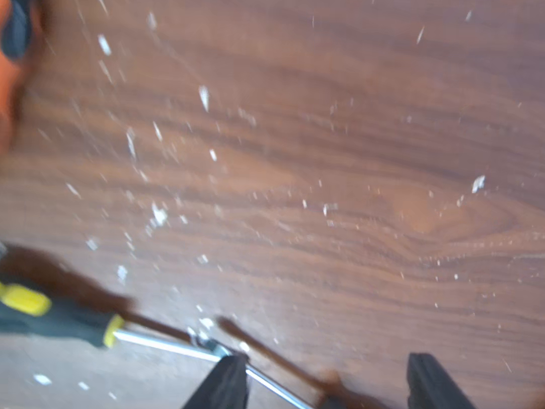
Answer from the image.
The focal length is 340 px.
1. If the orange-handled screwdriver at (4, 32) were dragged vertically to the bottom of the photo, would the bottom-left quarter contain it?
yes
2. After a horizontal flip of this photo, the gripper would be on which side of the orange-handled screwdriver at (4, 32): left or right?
left
